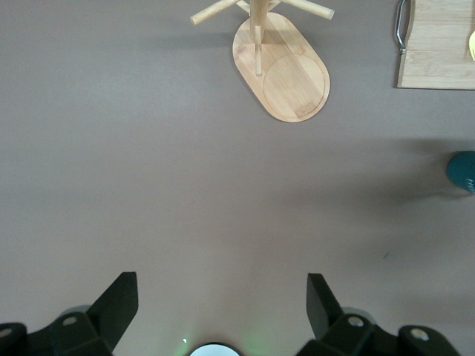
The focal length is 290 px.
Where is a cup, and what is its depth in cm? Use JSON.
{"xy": [463, 170], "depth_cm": 54.2}
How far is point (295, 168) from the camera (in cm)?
60.2
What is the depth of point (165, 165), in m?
0.609
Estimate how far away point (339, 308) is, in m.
0.115
